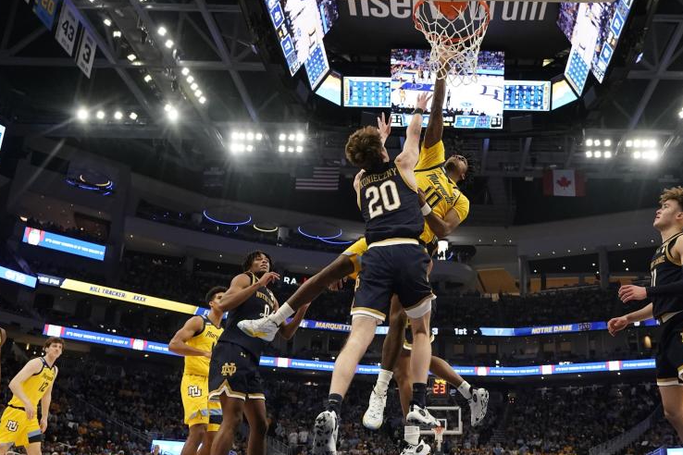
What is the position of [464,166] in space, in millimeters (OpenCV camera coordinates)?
(1215, -608, 6567)

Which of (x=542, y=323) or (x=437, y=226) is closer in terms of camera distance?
(x=437, y=226)

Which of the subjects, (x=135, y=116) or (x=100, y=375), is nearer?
(x=135, y=116)

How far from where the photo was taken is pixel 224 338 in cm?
654

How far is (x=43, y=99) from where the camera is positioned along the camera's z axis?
28.4m

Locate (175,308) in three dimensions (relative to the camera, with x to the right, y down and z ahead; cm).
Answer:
(-871, 425, 3500)

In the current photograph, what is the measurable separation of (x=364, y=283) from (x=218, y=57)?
64.9 feet

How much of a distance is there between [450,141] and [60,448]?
1509 cm

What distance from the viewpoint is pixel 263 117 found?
78.2 feet

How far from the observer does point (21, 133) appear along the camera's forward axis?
26370 mm

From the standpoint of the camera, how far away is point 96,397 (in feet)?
95.2

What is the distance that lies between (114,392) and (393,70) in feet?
72.7

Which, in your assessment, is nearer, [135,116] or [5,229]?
[135,116]

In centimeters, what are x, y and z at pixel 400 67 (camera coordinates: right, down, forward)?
(133, -360, 1507)

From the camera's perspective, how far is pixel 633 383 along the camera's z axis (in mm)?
36870

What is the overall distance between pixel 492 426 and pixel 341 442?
11.0 meters

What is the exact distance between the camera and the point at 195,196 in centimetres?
3824

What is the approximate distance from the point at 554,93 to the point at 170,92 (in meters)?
11.2

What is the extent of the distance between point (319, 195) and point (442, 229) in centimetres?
3454

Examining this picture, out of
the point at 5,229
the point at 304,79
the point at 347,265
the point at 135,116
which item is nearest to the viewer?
the point at 347,265

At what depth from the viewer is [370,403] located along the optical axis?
469 cm

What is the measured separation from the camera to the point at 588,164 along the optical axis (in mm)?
22663

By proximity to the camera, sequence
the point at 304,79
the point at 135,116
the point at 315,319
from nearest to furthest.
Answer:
the point at 304,79, the point at 135,116, the point at 315,319
